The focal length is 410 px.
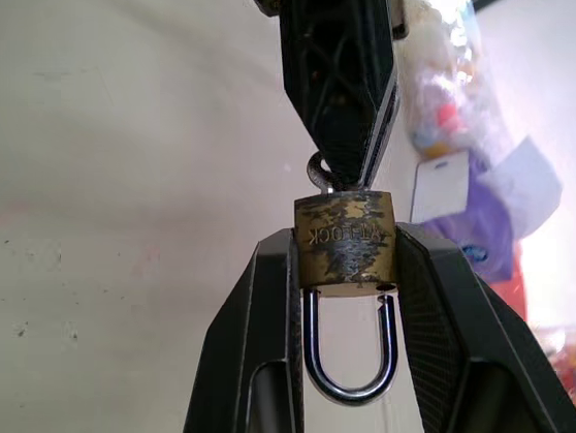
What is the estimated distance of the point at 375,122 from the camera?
0.327ft

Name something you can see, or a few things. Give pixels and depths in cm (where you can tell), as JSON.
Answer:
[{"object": "brass padlock", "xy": [344, 241], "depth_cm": 9.0}, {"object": "silvery shackle", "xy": [346, 363]}]

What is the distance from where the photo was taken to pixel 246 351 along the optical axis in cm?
6.1

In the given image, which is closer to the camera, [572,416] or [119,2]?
[572,416]

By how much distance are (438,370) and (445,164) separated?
35.6 cm

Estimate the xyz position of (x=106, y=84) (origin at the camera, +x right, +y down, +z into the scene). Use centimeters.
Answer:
(-8.2, -6.0, 18.4)

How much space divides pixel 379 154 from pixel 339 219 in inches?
1.04

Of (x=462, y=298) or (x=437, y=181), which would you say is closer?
(x=462, y=298)

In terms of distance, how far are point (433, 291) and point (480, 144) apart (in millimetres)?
359

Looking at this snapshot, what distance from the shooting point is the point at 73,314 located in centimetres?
14.8

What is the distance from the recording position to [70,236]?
15.4 centimetres

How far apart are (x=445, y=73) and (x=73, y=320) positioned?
407 millimetres

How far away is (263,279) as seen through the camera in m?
0.07

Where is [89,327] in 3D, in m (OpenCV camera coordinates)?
(-0.074, 0.041, 0.150)

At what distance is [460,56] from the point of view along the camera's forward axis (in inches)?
17.30

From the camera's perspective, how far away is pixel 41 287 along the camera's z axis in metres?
0.14

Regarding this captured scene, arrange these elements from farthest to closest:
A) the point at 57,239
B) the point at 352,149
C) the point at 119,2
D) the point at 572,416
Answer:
the point at 119,2, the point at 57,239, the point at 352,149, the point at 572,416

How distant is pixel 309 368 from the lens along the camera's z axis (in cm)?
8.6
